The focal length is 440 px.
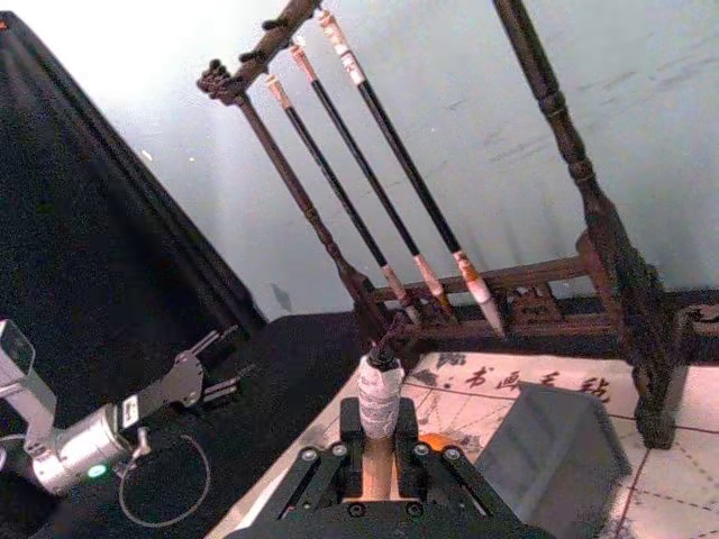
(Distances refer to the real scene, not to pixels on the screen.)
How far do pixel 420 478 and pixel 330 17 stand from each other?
0.882 ft

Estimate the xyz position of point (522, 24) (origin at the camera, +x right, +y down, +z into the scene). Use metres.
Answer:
(0.084, -0.124, 0.220)

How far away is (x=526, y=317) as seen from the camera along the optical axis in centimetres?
33.3

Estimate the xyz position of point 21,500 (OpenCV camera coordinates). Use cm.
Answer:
(-30.4, 21.0, 40.0)

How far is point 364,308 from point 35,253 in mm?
760

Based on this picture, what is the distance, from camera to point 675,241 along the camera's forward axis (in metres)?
0.345

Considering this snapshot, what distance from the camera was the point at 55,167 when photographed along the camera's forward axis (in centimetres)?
88.7

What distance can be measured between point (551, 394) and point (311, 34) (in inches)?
15.90

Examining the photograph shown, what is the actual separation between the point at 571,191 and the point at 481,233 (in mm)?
110

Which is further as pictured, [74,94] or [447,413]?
[74,94]

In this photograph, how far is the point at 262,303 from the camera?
102.6 cm

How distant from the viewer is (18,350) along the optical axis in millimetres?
376

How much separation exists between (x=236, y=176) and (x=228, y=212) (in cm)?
12.1

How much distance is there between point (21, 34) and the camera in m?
0.878

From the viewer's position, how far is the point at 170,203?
0.976 m

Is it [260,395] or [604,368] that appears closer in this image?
[604,368]

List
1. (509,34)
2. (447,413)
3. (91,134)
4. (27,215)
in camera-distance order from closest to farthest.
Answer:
1. (509,34)
2. (447,413)
3. (27,215)
4. (91,134)

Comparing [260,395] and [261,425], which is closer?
[261,425]

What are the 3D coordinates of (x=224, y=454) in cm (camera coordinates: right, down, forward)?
(-17.9, 24.9, 59.3)

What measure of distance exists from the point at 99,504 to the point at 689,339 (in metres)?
0.772

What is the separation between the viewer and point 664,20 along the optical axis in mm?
271

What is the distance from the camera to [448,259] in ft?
1.726

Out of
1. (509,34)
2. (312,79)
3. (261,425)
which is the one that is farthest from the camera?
(261,425)
